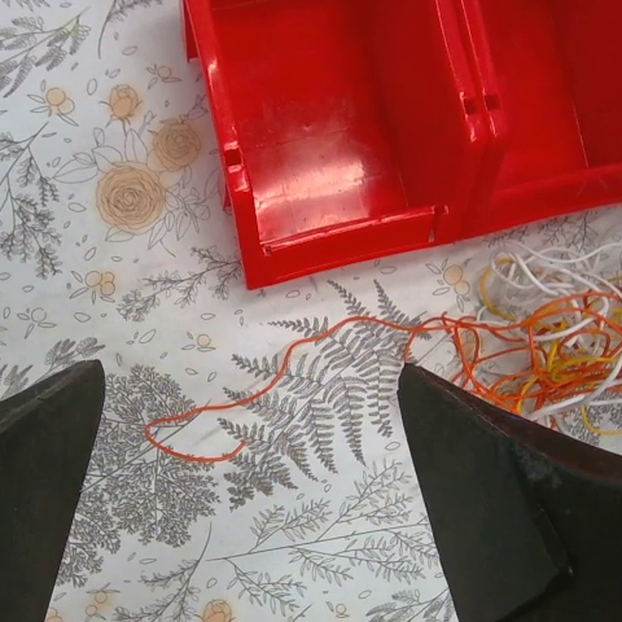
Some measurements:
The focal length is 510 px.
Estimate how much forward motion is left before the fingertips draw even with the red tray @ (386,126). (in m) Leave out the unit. 0.201
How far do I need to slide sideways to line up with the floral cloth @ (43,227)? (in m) left by 0.121
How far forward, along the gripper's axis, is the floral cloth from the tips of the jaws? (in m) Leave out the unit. 0.140
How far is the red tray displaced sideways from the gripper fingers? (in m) right by 0.078
